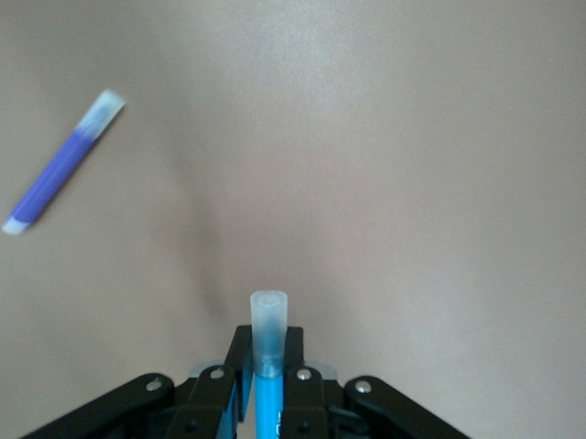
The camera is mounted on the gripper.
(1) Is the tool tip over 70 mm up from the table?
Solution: Yes
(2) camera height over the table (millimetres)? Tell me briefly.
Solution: The camera is at 278 mm.
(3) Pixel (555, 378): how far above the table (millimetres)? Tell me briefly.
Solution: Its height is 0 mm.
